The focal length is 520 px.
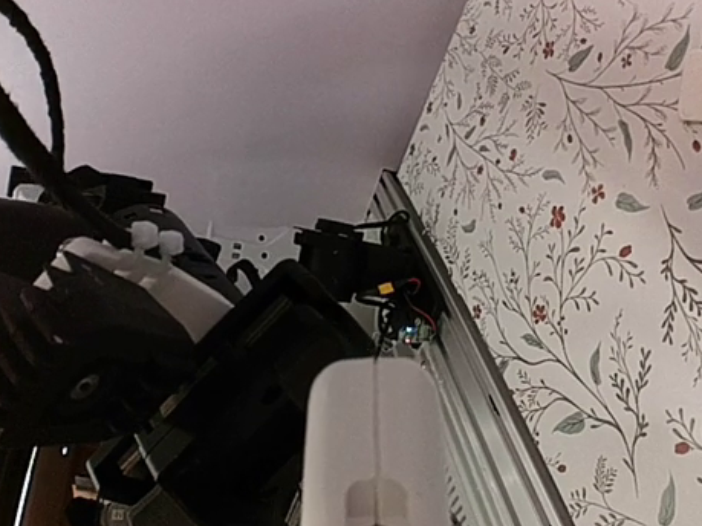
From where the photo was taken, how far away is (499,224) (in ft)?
1.53

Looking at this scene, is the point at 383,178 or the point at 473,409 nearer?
the point at 473,409

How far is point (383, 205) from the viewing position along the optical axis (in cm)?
76.4

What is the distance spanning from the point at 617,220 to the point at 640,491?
17.8 centimetres

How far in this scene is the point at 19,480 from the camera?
3737 mm

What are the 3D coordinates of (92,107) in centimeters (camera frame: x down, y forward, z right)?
(-22.6, 67.7, -37.7)

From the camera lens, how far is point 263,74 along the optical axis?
68.2 centimetres

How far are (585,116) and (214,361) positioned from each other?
0.34 m

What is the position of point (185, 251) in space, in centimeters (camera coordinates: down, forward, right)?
(-0.5, 21.1, -6.9)

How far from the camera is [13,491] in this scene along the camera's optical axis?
3.64 m

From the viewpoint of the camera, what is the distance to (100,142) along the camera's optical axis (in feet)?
2.34

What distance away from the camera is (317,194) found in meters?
0.81

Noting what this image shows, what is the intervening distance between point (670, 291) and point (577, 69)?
0.21 metres

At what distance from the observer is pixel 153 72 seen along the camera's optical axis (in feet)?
2.17

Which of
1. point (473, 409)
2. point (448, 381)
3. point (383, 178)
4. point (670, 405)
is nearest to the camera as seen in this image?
point (670, 405)

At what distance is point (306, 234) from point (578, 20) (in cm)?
34.3

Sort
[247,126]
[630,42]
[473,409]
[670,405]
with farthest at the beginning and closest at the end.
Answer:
1. [247,126]
2. [473,409]
3. [630,42]
4. [670,405]

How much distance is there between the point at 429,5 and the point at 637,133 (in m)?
0.42

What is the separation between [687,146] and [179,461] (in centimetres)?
31.5

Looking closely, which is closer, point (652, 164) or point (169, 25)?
point (652, 164)

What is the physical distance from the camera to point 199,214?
805 mm

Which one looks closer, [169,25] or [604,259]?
[604,259]

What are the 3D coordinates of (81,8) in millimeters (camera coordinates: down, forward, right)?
(-344, 587, -366)
